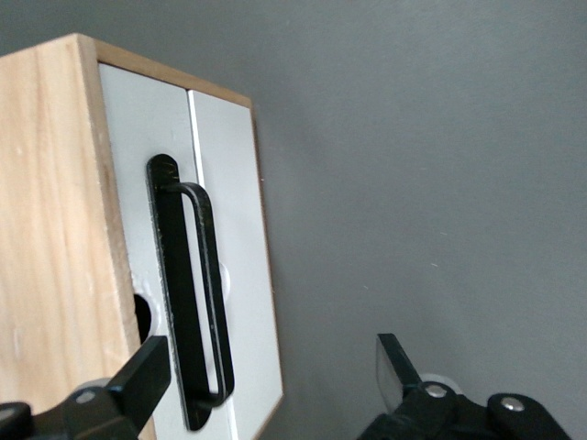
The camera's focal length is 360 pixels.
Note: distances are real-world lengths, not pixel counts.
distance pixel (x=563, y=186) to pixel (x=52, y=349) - 0.41 meters
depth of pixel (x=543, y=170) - 0.31 meters
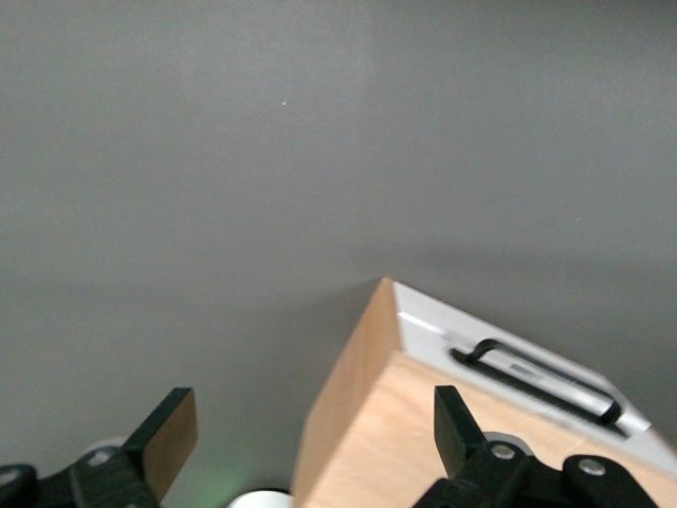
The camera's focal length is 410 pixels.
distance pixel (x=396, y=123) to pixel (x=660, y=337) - 0.46 meters
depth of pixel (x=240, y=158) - 0.52 meters
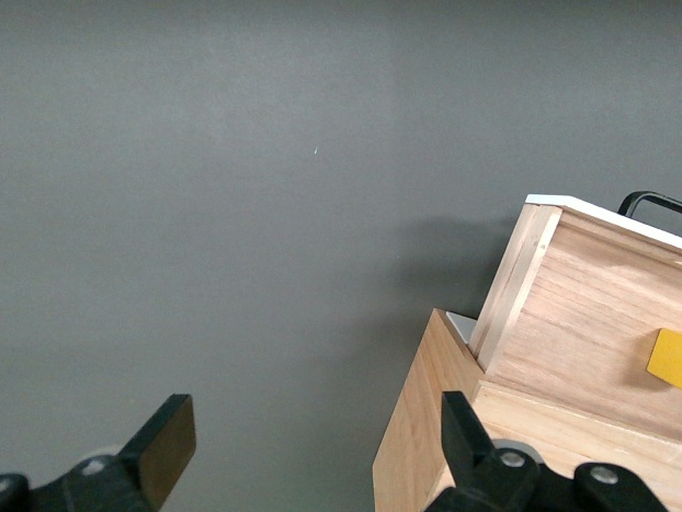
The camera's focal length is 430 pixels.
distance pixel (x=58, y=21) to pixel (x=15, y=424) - 0.55 meters
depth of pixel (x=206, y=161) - 0.53 meters
